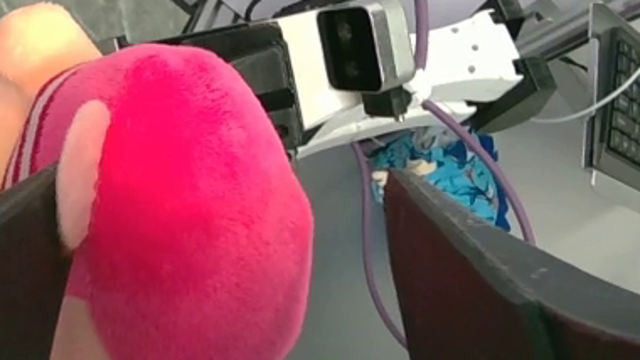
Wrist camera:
The TCP must translate sideways to align with the pink toy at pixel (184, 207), by 0.9cm to the left.
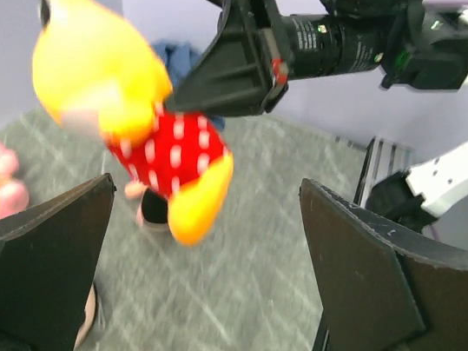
The TCP must translate sideways to align with the cloth at pixel (184, 142), by 2.0cm to the left.
